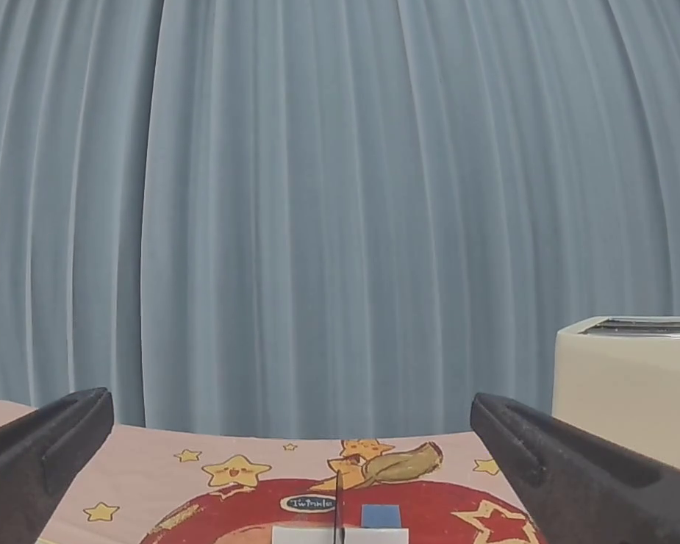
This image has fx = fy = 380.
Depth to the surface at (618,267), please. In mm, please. 1024
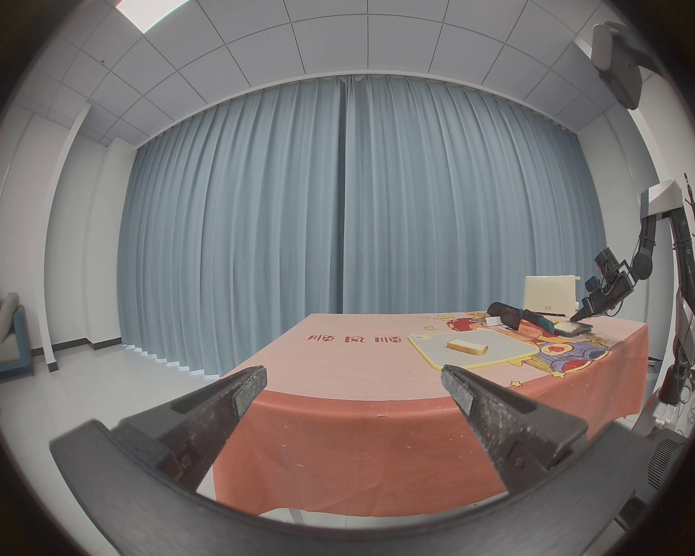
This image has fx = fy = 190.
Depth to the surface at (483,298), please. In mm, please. 1194
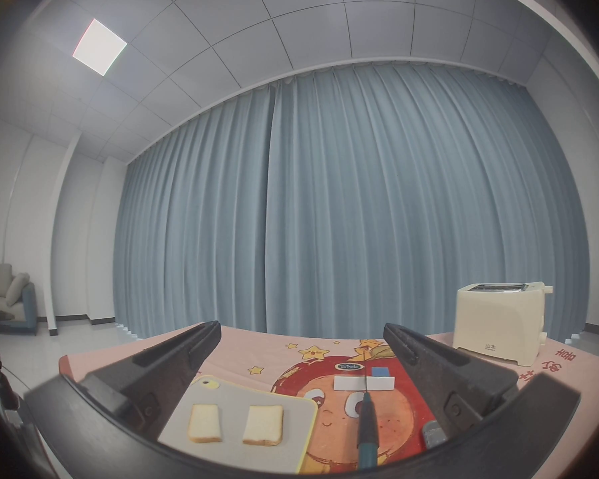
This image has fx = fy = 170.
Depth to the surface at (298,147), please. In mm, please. 1196
